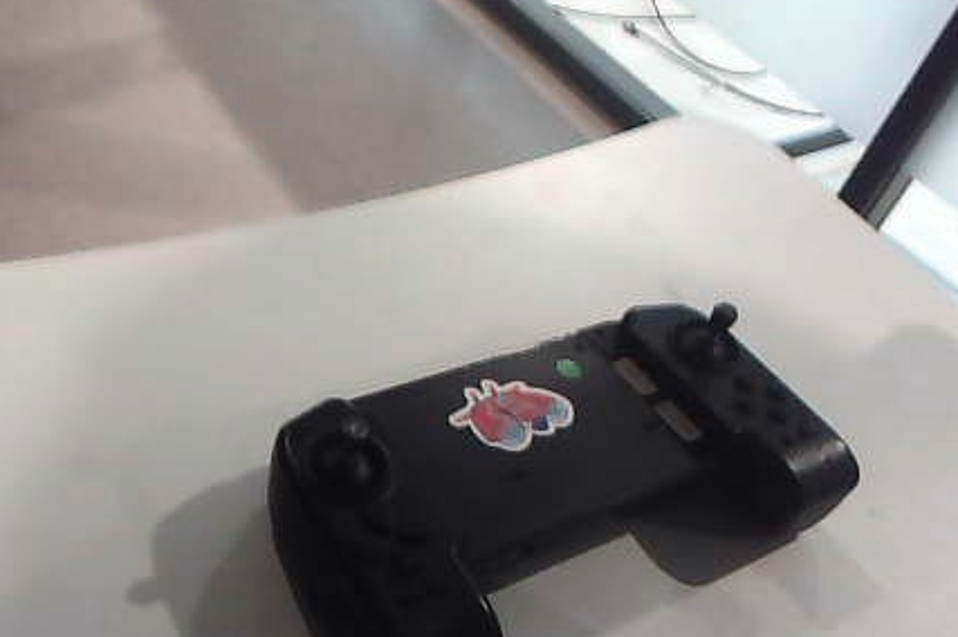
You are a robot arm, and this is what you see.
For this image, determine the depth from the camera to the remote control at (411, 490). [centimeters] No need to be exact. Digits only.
34
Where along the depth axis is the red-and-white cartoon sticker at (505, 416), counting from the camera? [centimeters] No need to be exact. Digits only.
38
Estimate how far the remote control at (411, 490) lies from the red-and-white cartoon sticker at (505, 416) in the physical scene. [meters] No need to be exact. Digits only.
0.06
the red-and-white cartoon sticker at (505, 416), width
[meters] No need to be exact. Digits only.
0.04
